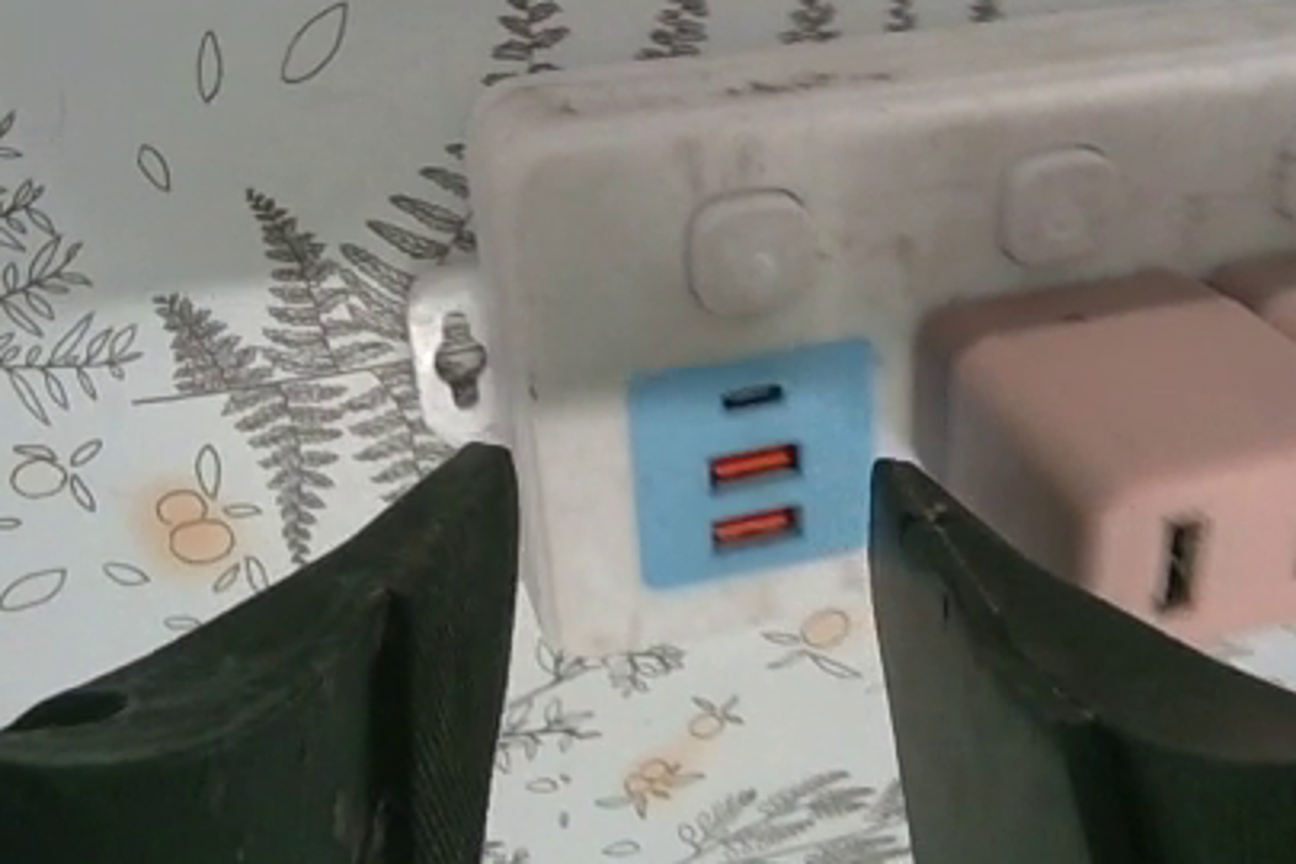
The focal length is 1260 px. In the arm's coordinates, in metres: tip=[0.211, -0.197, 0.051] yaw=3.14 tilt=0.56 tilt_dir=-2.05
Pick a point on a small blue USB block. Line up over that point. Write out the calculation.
Small blue USB block: at (750, 446)
Spot straight below the gripper: (660, 427)
Error right in the image ≈ 0.012 m
Error up in the image ≈ -0.005 m
Image right, in the arm's axes = (cos(yaw), sin(yaw)) = (cos(3.14), sin(3.14)) = (-1.000, 0.002)
Image up, in the arm's axes = (-sin(yaw), cos(yaw)) = (-0.002, -1.000)
Move = error right × image right + error up × image up = 0.012 × (-1.000, 0.002) + (-0.005) × (-0.002, -1.000) = (-0.012, 0.005) m
Goal = tip + move = (0.211, -0.197) + (-0.012, 0.005) = (0.199, -0.192) m
Length of the move = √((-0.012)² + 0.005²) = 0.013 m
Lined up to begin with (within 0.02 m)? 0.013 < 0.02, so yes
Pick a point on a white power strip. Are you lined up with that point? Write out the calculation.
White power strip: at (715, 238)
Spot straight below the gripper: (660, 427)
Error right in the image ≈ 0.006 m
Error up in the image ≈ 0.025 m
Image right, in the arm's axes = (cos(yaw), sin(yaw)) = (cos(3.14), sin(3.14)) = (-1.000, 0.002)
Image up, in the arm's axes = (-sin(yaw), cos(yaw)) = (-0.002, -1.000)
Move = error right × image right + error up × image up = 0.006 × (-1.000, 0.002) + 0.025 × (-0.002, -1.000) = (-0.006, -0.025) m
Goal = tip + move = (0.211, -0.197) + (-0.006, -0.025) = (0.205, -0.222) m
Length of the move = √((-0.006)² + (-0.025)²) = 0.026 m
Lined up (within 0.02 m)? 0.026 ≥ 0.02, so no
